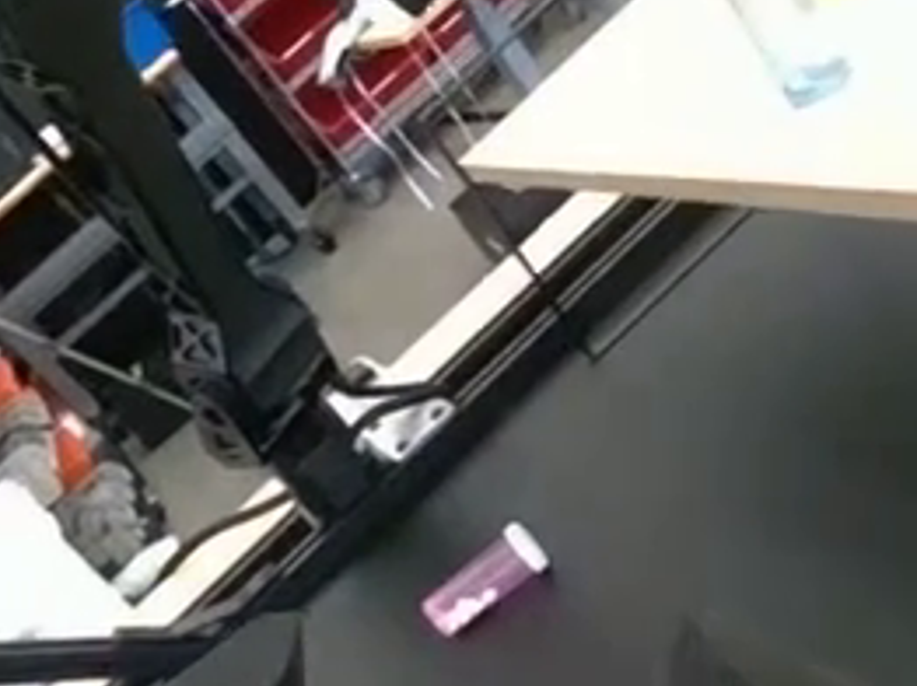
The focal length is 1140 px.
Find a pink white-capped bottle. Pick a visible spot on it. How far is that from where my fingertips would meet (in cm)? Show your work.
Where the fingertips would meet: pixel (485, 655), depth ≈ 10.9 cm
Pink white-capped bottle: pixel (505, 565), depth ≈ 56.0 cm
Ahead = object depth − fingertip depth = 56.0 − 10.9 = 45.1 cm
Right of the fingertips ≈ 5.4 cm
Down from the fingertips ≈ 3.2 cm
Straight-line distance = √(ahead² + right² + down²) = √(45.1² + 5.4² + 3.2²) = 45.5 cm
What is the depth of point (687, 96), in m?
0.481
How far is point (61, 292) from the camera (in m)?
3.735
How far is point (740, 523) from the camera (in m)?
0.492
